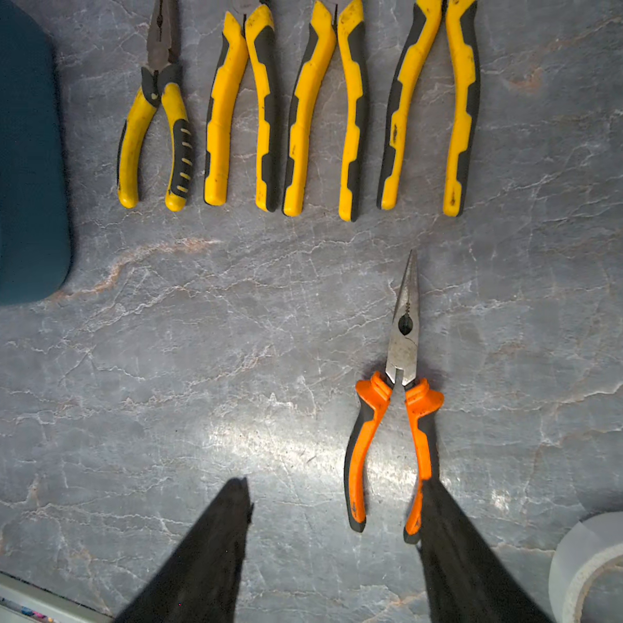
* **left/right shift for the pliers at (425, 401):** Right by 5.5 centimeters.
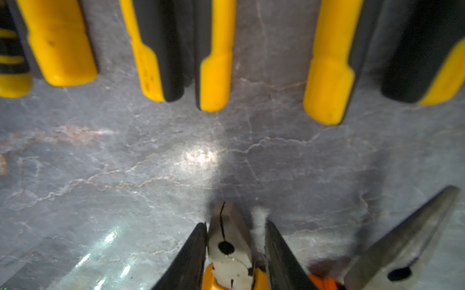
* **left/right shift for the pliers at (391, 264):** Right by 6.5 centimeters.
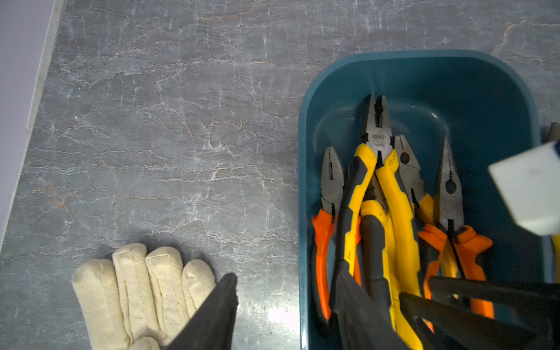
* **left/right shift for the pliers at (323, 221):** Right by 3.5 centimeters.
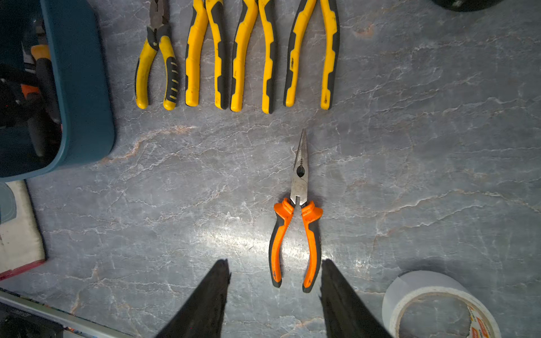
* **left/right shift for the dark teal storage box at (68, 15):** Left by 24.7 centimeters.
